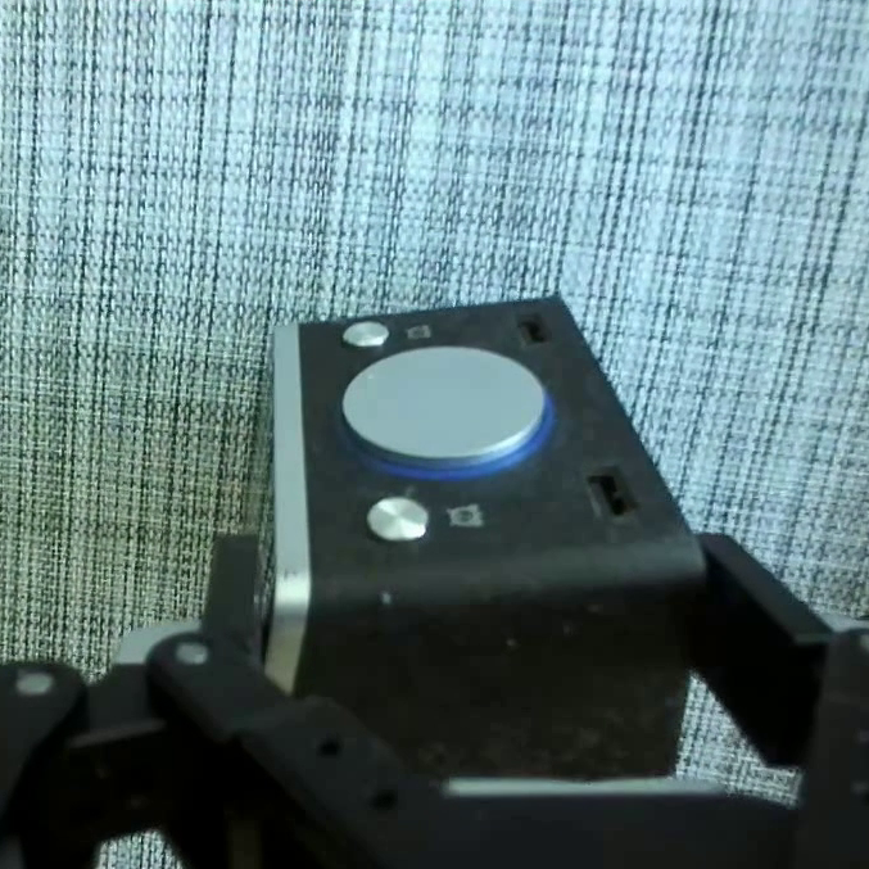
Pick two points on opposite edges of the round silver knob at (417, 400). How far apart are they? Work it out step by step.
True size ≈ 3.7 cm
Endpoints: (345, 392), (543, 414)
Size in the image = √((543 − 345)² + (414 − 392)²) = 199 px
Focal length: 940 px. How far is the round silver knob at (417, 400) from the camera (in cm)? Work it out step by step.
Depth = focal length × true size / size in the image = 940 × 3.7 / 199 = 17.5 cm
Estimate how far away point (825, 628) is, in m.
0.12
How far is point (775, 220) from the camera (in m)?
0.23
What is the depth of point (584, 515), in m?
0.15
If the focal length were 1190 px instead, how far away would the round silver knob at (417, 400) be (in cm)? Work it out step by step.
Depth = focal length × true size / size in the image = 1190 × 3.7 / 199 = 22.1 cm
